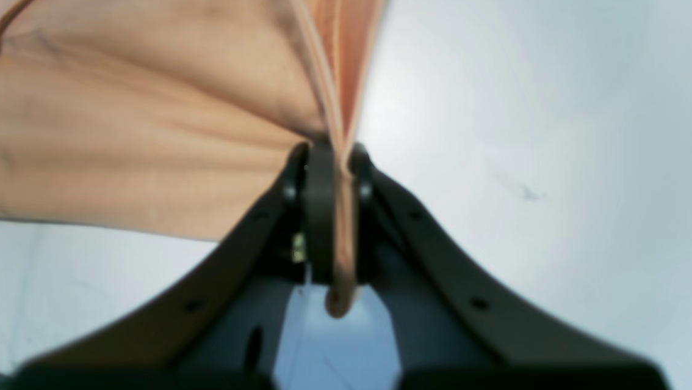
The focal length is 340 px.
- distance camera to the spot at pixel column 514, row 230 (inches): 6
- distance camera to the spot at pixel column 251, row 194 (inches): 5
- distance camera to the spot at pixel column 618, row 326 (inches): 6
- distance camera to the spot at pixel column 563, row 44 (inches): 5
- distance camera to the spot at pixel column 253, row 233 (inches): 3
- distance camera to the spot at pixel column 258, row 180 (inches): 5
